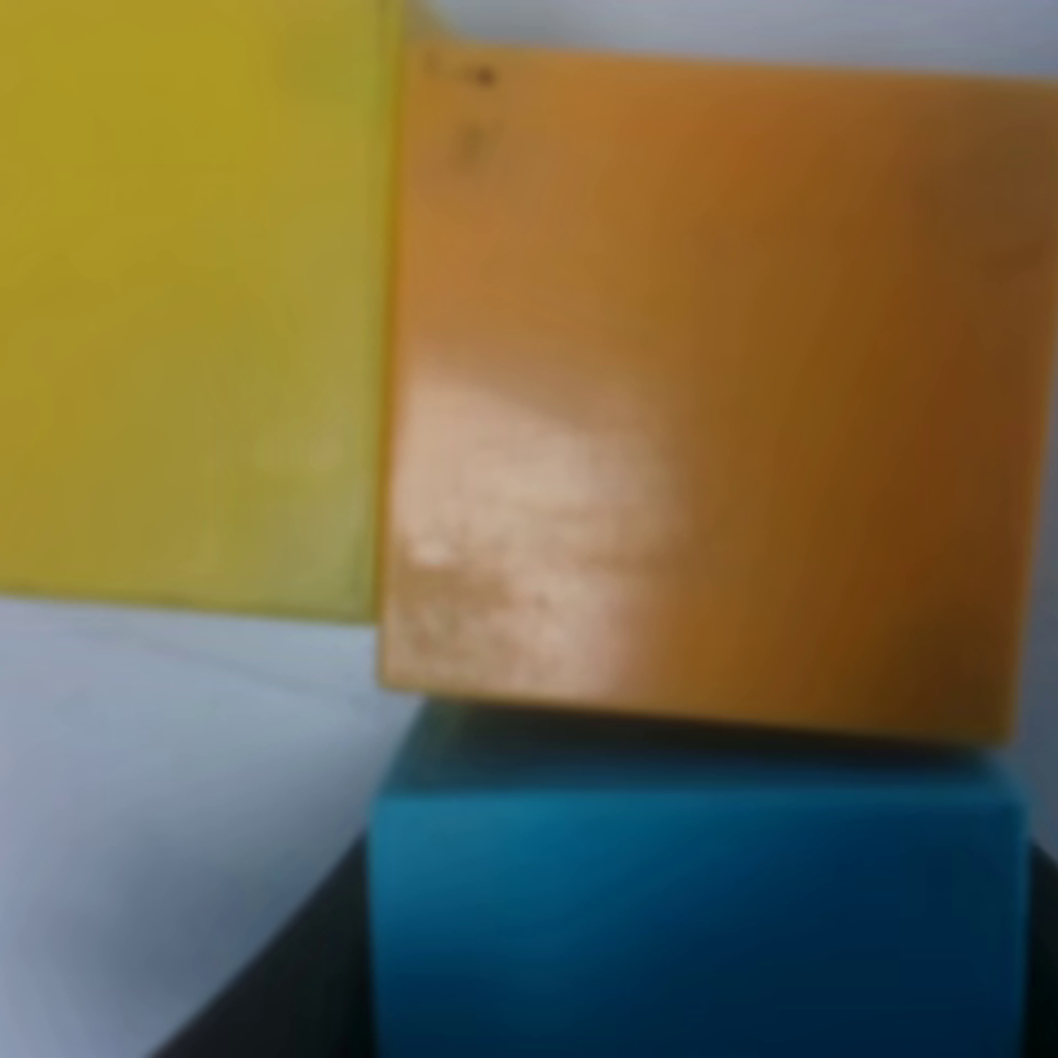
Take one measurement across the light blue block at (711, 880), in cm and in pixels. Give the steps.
Actual span ≈ 4.5 cm
Edge pixels: (366, 880), (1028, 880)
Span in pixels = 1028 - 366 = 662 px
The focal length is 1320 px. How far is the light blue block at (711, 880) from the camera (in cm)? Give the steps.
Distance = focal length × actual span / span in pixels = 1320 × 4.5 / 662 = 9.0 cm
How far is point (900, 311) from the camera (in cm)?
8.9
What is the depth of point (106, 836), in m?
0.13
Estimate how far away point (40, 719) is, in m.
0.12
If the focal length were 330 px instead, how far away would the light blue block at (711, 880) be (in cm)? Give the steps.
Distance = focal length × actual span / span in pixels = 330 × 4.5 / 662 = 2.2 cm
